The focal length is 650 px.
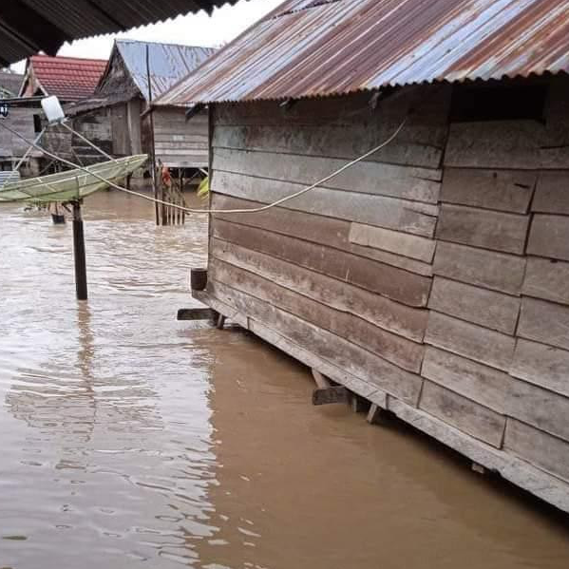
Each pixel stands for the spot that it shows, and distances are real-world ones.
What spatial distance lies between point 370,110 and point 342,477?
9.94 feet

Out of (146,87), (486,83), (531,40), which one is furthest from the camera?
(146,87)

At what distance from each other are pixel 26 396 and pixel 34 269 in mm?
6589

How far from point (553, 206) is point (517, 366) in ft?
3.46

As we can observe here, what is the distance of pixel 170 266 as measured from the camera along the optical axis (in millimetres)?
12773

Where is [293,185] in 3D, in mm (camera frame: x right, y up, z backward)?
(98, 1031, -6752)

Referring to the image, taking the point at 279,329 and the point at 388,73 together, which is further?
the point at 279,329

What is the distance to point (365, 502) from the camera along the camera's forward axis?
4568 millimetres

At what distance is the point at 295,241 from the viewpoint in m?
6.80

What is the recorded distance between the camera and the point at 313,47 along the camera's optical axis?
6.50 metres

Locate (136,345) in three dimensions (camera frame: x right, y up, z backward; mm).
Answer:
(-1835, -752, -7992)

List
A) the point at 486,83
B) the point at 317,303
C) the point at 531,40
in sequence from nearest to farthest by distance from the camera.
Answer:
the point at 531,40, the point at 486,83, the point at 317,303

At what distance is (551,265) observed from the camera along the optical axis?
13.3 ft

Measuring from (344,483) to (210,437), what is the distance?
1.29 meters

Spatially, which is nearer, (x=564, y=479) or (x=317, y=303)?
(x=564, y=479)

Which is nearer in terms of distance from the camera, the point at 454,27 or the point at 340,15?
the point at 454,27

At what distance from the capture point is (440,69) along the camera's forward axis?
4.15 m

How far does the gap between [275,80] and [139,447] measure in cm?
360

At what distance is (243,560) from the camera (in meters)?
3.88

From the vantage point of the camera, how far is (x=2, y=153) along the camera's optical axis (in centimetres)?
2731

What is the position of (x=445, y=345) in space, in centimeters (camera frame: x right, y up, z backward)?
(120, -45, -487)

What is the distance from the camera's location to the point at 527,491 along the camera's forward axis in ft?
14.7

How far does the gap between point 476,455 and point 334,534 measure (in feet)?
3.82
